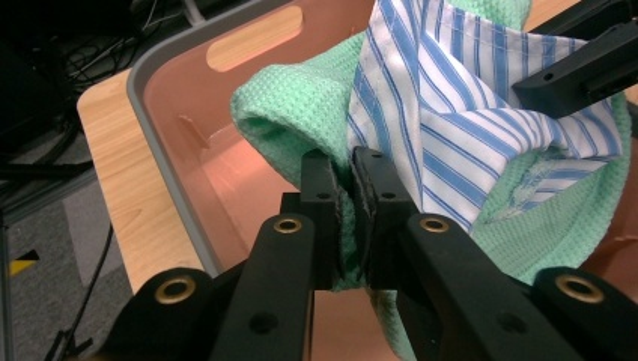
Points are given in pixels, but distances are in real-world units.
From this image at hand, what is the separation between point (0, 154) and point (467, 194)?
162.4 centimetres

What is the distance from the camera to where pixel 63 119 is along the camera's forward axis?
50.09 inches

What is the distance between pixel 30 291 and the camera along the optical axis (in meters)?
1.01

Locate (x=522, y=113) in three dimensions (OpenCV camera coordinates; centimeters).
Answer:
(7.0, -2.3, 11.1)

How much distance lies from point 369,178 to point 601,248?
0.17 metres

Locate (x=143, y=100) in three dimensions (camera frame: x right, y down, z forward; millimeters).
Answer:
(-110, -51, 204)

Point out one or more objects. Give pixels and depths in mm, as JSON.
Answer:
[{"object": "bundled green towel", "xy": [301, 121], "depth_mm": 100}]

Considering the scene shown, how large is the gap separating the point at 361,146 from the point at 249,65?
184 millimetres

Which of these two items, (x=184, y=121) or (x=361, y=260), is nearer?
(x=361, y=260)

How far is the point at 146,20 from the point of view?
159.6cm

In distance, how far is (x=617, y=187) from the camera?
0.493ft

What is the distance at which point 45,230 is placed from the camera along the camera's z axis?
1.12 meters

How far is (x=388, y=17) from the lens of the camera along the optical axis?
11.0 centimetres

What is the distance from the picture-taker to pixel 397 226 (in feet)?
0.26

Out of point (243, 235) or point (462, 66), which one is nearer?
point (462, 66)

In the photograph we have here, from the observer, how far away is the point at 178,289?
0.06 meters

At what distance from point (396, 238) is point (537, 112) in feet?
0.27

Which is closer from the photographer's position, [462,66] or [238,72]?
[462,66]
